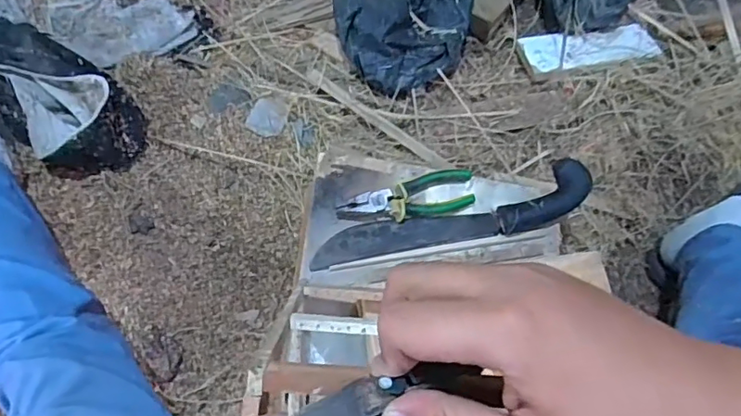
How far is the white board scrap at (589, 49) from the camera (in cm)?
93.8
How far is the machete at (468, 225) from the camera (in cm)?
65.4
